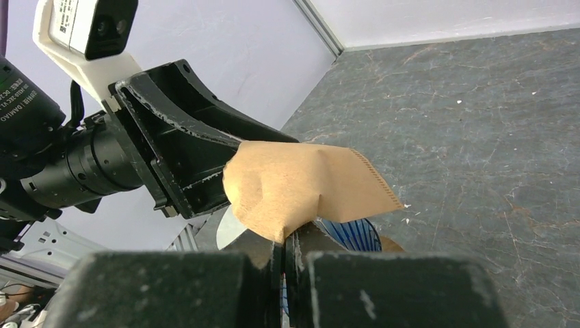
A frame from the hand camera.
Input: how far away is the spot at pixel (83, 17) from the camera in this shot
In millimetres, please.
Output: 170
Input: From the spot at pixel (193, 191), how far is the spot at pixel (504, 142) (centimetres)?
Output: 40.8
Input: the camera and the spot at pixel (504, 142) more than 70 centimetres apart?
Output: No
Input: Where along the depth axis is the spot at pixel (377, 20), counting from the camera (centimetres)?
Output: 73.2
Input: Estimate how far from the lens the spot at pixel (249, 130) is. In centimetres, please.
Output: 22.9
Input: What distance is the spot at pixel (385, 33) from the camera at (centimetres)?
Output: 74.8
